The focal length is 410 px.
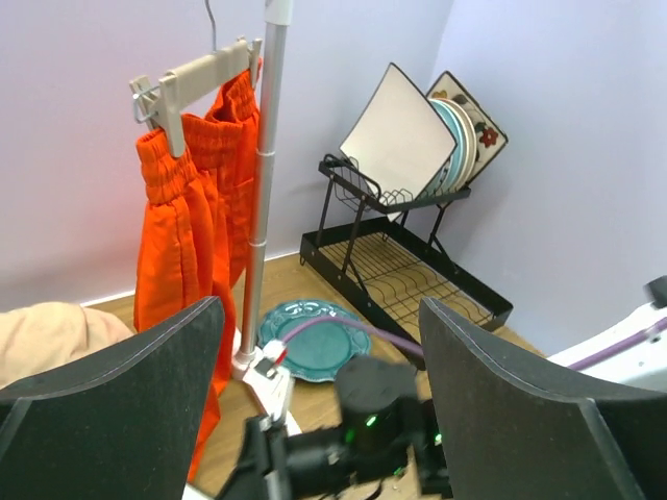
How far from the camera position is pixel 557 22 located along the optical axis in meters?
0.735

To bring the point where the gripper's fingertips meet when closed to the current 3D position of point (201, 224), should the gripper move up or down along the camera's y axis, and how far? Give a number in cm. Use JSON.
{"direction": "up", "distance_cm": 4.6}

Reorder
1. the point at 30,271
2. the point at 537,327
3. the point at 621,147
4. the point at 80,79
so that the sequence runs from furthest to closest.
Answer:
the point at 537,327 → the point at 621,147 → the point at 30,271 → the point at 80,79

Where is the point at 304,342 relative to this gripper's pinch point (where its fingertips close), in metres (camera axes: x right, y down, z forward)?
(-0.051, 0.139, 0.590)

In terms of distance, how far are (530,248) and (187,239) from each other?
756 millimetres

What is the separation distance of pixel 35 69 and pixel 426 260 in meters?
0.824

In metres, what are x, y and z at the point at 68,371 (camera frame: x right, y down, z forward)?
(-0.054, 0.023, 0.081)

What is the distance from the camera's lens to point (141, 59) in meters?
0.587

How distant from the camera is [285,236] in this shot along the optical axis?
3.122 feet

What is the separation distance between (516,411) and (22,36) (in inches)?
26.22

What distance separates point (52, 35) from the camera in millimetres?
514

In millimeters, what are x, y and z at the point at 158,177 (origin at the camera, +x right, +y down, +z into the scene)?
(-128, -56, 293)

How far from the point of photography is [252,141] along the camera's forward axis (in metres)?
0.463

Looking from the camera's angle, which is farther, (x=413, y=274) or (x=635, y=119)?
(x=413, y=274)

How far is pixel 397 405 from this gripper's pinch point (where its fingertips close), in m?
0.204

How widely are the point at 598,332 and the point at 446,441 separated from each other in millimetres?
833

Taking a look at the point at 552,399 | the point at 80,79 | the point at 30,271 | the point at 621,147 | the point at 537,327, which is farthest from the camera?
the point at 537,327

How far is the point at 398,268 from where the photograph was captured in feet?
3.254

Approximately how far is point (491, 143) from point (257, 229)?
0.519 metres

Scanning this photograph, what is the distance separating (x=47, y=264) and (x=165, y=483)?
0.701 meters

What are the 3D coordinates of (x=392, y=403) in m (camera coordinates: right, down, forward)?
(0.043, 0.115, 0.315)

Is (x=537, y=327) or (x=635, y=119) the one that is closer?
(x=635, y=119)

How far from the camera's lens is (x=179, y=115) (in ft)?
0.989

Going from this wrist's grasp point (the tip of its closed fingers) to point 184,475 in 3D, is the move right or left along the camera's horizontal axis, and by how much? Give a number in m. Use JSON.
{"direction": "left", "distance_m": 0.036}

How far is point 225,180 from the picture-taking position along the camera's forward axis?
1.494 ft

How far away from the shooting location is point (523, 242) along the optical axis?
0.876 meters

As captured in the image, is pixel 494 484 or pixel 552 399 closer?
pixel 552 399
